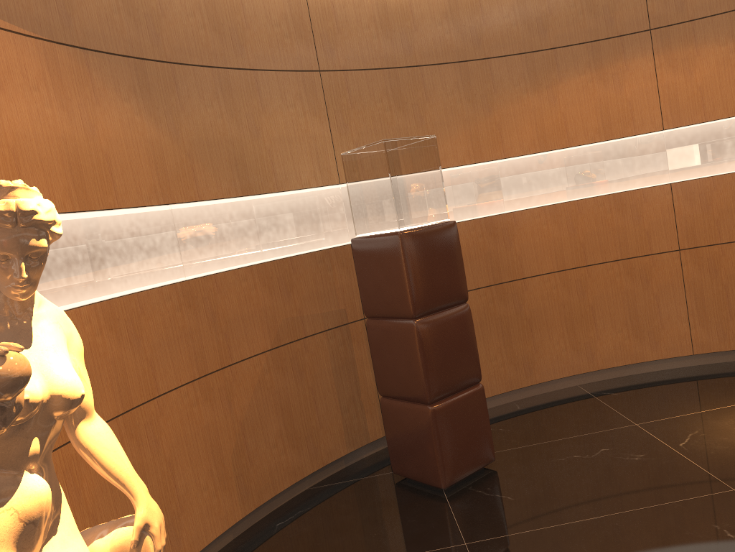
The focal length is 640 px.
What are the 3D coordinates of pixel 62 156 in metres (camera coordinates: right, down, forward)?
(-1.31, -0.51, 2.74)

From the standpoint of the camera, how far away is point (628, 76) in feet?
15.7

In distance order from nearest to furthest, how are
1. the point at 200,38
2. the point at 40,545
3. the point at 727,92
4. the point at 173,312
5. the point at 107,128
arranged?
the point at 40,545, the point at 107,128, the point at 173,312, the point at 200,38, the point at 727,92

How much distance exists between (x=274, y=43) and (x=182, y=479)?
8.54ft

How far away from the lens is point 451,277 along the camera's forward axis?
3.63 meters

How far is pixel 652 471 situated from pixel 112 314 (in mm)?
2872

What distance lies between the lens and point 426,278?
11.5ft

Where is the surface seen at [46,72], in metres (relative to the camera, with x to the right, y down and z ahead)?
(-1.37, -0.87, 2.72)

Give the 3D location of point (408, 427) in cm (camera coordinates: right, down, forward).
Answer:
(23, 87, 368)

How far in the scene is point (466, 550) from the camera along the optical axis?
9.75 ft

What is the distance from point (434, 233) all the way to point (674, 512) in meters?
1.81

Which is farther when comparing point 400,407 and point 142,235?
point 400,407

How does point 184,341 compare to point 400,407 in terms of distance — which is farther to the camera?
point 400,407

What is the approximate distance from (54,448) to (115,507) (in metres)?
0.45

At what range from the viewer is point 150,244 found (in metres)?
3.16

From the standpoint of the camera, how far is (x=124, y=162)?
3.07 metres

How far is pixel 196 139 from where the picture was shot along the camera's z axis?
349cm

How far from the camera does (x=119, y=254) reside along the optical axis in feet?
9.77

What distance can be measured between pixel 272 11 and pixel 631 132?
280cm

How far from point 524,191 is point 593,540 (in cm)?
269

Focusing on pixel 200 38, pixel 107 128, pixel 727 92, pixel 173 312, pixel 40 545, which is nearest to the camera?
pixel 40 545

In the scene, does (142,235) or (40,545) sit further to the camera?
(142,235)

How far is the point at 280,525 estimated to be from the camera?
357cm
